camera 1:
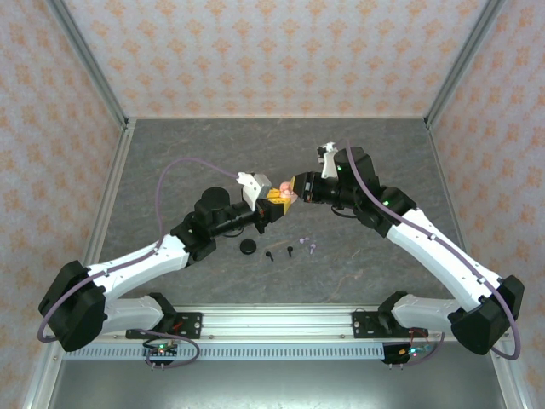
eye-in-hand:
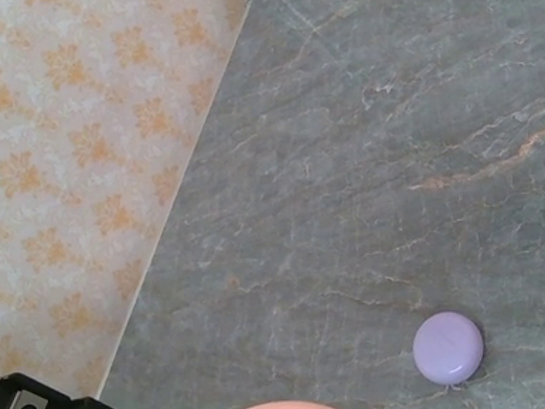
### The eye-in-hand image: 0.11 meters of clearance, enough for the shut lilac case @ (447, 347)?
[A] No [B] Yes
[B]

